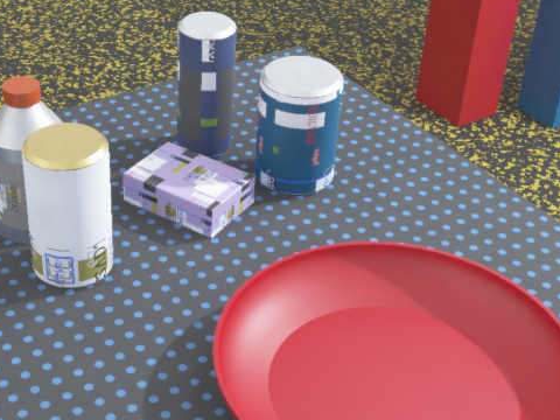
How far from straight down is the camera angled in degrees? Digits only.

55

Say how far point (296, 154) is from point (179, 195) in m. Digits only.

0.114

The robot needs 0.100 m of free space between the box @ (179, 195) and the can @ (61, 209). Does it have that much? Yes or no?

no

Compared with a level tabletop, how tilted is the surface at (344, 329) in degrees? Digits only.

0

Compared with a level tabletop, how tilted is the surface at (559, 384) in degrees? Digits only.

41

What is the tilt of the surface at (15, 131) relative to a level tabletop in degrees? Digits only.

54

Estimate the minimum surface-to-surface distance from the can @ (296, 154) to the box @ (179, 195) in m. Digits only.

0.023

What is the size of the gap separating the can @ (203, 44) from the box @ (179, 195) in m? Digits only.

0.025

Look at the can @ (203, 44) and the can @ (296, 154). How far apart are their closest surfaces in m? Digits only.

0.034

